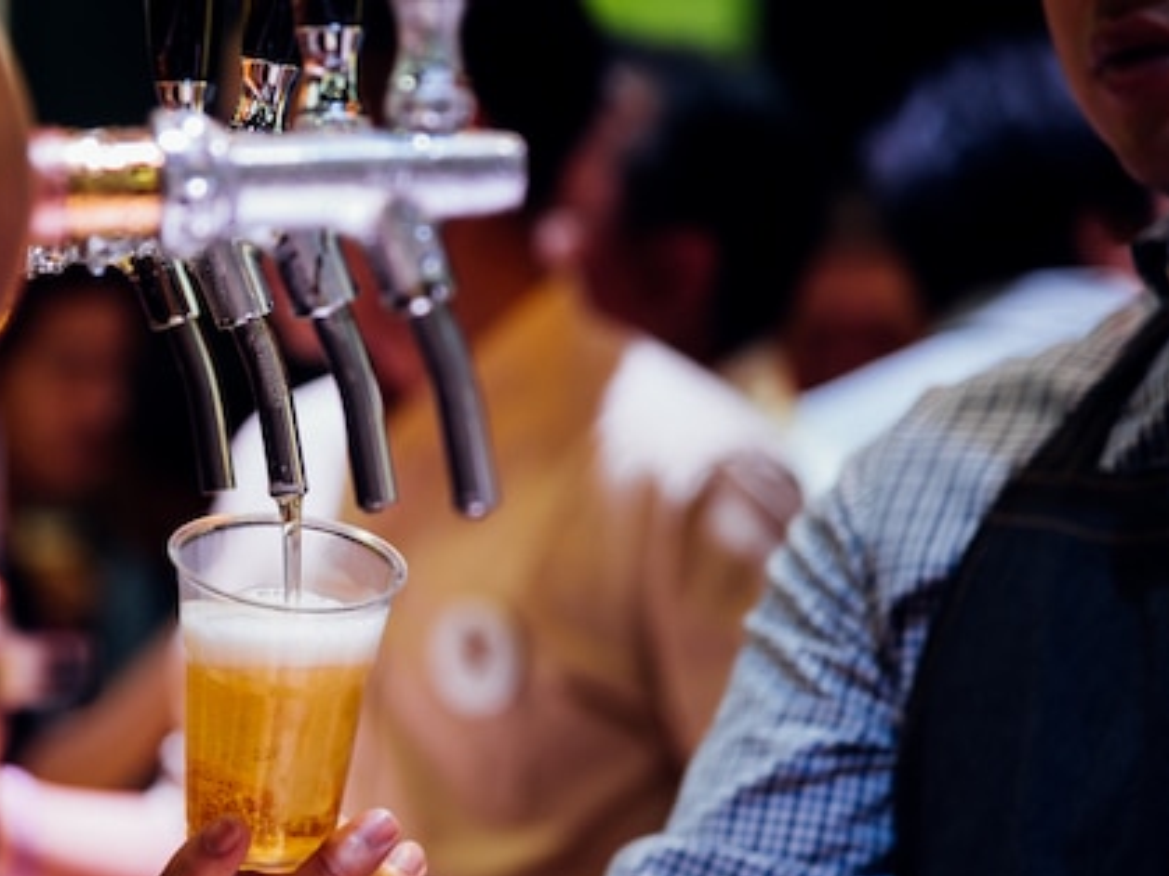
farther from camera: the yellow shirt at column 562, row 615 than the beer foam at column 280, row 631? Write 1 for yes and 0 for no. 1
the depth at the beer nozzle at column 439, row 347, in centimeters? 134.6cm
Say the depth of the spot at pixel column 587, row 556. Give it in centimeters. 263.7cm
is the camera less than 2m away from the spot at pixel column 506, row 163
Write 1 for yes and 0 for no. 1
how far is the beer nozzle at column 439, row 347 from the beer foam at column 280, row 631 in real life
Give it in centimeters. 19.7cm
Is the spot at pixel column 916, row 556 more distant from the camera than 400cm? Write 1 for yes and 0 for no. 0
